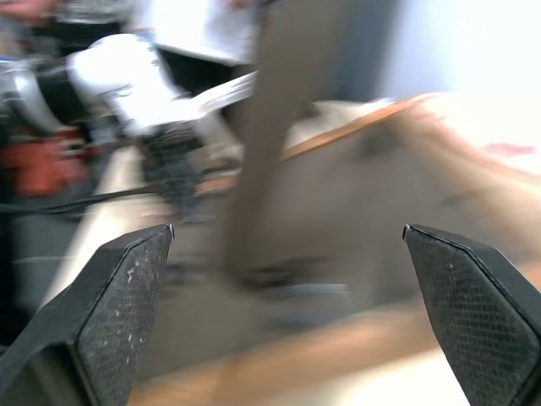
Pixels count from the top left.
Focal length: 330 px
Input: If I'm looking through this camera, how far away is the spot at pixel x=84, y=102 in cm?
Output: ~29.8 cm
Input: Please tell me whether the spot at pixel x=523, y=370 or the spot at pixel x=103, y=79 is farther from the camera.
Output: the spot at pixel x=103, y=79
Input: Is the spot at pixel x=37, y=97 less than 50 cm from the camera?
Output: yes
